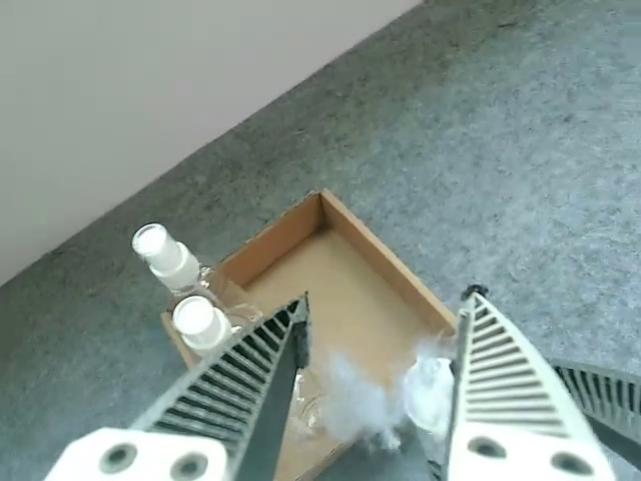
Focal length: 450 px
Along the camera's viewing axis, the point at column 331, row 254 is 14 in out.
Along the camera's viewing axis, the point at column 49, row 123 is 14 in out.
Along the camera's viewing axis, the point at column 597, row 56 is 16 in out.
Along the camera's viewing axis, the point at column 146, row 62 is 15 in out.
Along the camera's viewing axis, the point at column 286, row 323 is 5 in out.
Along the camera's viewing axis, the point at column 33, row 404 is 14 in out.
